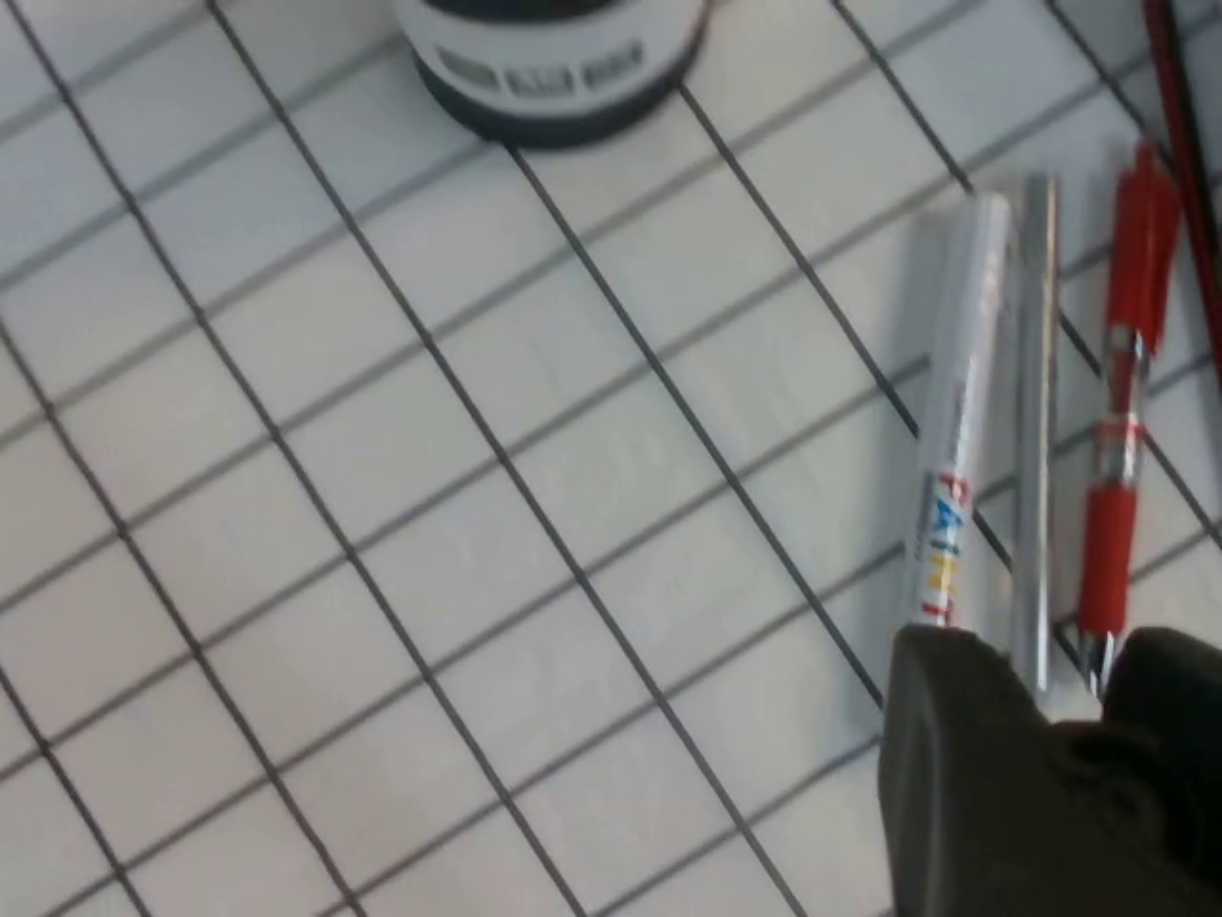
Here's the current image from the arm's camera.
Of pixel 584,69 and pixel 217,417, pixel 584,69 is higher.
